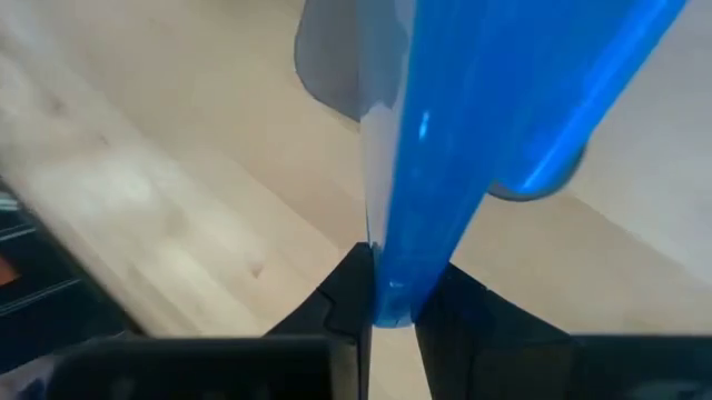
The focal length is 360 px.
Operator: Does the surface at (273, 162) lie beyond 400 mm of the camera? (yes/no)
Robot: No.
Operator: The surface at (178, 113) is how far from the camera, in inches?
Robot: 14 in.
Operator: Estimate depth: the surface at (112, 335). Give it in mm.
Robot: 504 mm.
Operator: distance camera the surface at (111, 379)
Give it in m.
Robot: 0.03 m.
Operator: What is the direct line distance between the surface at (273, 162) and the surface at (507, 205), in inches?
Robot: 7 in.
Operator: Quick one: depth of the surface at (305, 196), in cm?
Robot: 30 cm.
